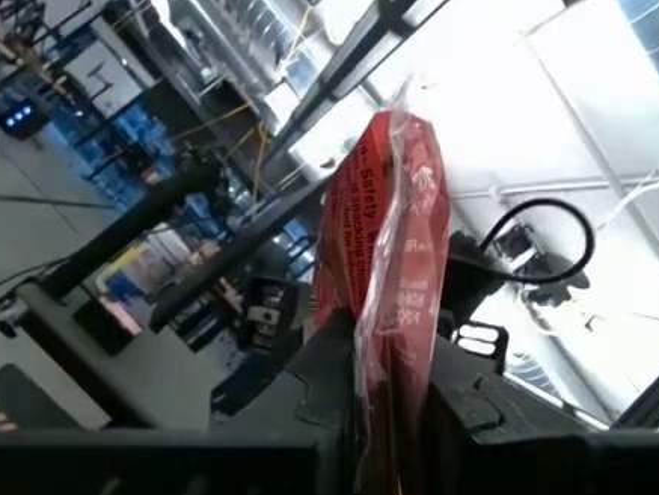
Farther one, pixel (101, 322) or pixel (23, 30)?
Pixel (23, 30)

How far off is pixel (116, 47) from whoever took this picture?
4.61 m

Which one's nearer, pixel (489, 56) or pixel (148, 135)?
Pixel (489, 56)

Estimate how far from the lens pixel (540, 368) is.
4.22 m

